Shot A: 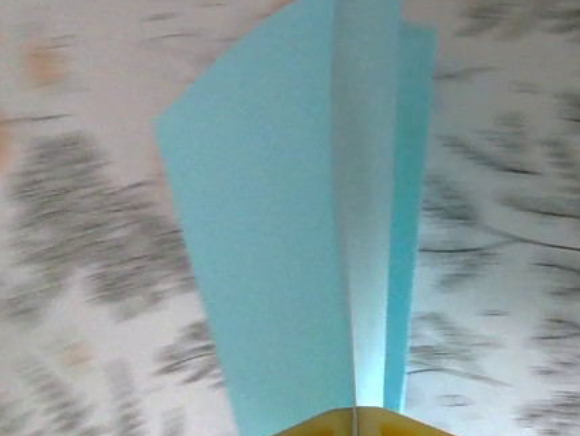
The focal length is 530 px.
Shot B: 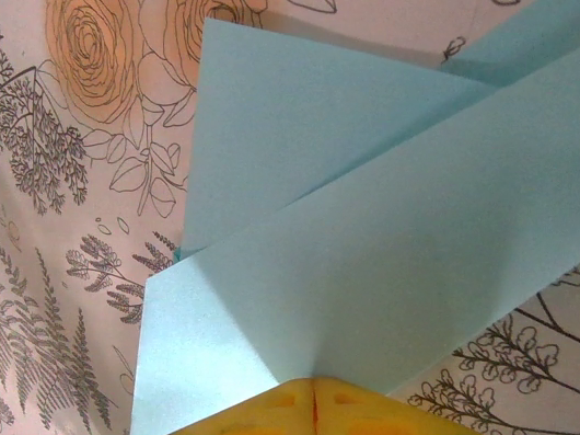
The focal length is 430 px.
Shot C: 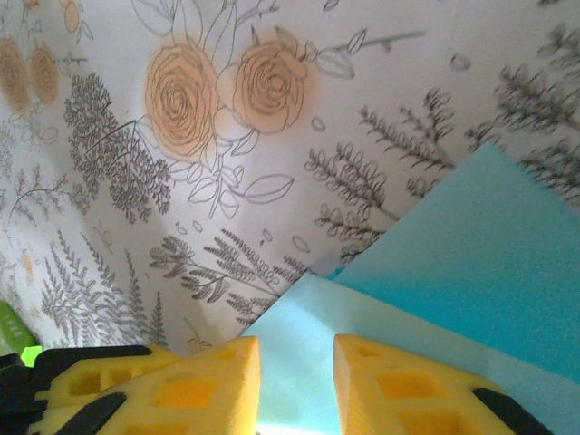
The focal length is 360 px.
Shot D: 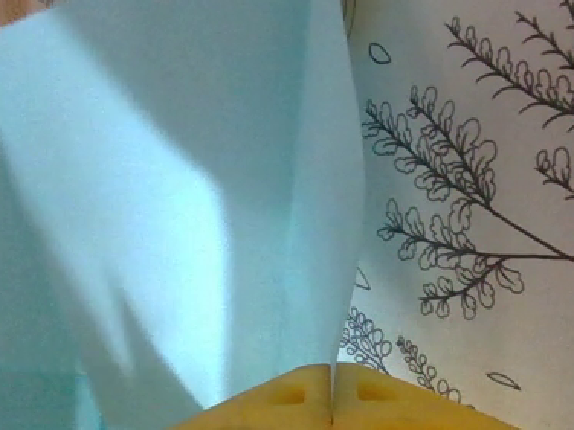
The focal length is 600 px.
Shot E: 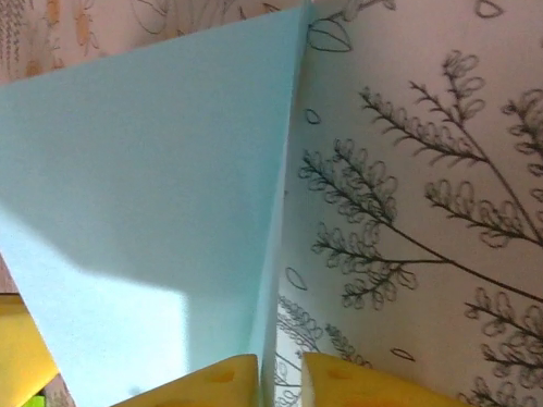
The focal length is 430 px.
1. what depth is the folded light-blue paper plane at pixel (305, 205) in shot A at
It's about 0.158m away.
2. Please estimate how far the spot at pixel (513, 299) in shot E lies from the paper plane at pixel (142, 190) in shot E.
Straight line: 0.074m.
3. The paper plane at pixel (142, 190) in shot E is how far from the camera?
0.094m.
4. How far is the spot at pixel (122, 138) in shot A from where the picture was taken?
Somewhere near 0.188m.
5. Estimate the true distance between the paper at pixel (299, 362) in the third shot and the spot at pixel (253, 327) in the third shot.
Estimated: 0.031m.
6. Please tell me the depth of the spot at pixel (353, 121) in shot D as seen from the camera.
About 0.094m from the camera.
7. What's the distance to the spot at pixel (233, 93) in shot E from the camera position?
Looks like 0.089m.
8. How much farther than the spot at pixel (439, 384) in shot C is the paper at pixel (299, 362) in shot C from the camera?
0.036m more distance.
